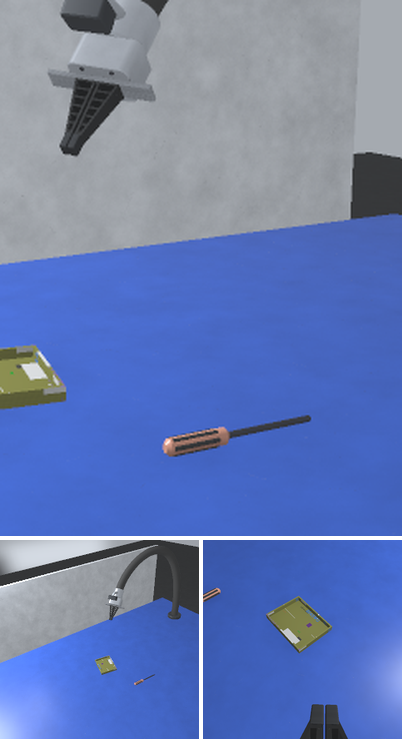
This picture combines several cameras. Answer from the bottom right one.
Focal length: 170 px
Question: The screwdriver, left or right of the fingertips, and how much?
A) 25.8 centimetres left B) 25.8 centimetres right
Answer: A

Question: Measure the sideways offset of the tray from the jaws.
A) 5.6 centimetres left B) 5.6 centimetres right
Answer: A

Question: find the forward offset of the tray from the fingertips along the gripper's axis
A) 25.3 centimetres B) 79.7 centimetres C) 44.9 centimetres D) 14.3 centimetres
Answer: A

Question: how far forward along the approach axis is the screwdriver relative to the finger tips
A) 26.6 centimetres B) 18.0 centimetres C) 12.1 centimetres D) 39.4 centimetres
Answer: A

